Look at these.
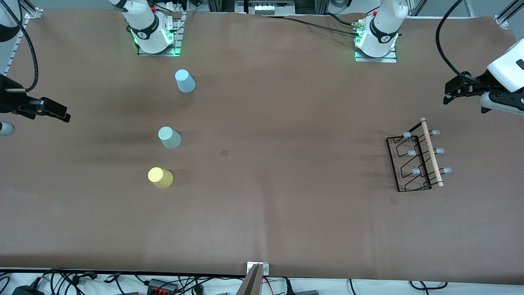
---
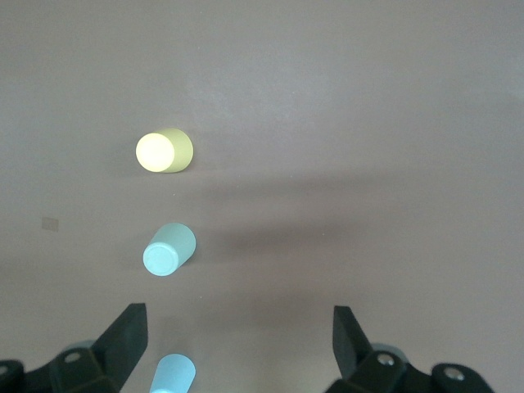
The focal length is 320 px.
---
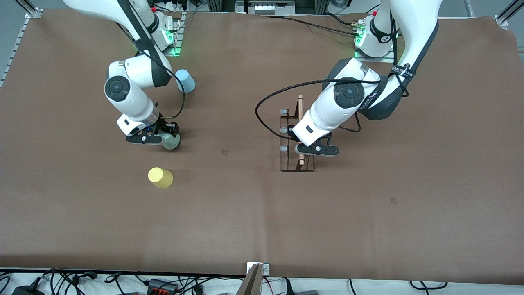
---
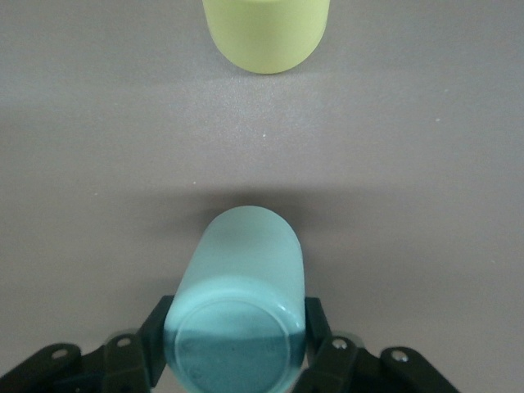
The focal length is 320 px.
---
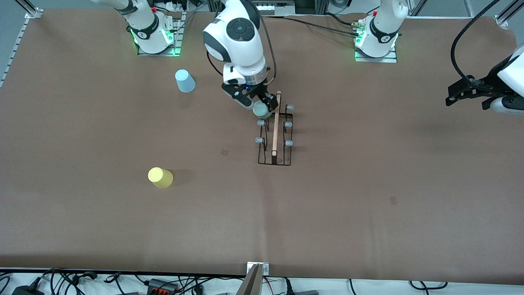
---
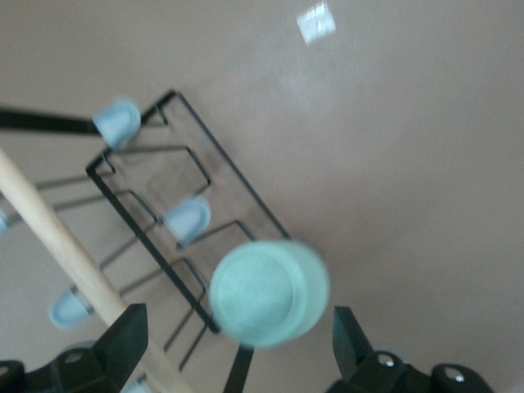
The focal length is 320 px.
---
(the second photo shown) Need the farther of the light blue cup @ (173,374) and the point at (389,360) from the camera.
The light blue cup @ (173,374).

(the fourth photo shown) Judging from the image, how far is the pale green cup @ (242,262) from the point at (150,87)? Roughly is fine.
About 14 centimeters.

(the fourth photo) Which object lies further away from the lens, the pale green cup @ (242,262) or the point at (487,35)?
The point at (487,35).

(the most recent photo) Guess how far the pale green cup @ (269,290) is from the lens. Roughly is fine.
About 22 centimeters.

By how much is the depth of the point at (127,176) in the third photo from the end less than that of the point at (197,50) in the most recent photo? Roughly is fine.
10 centimeters.

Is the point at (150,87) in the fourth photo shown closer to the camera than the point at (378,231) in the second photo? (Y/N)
Y.

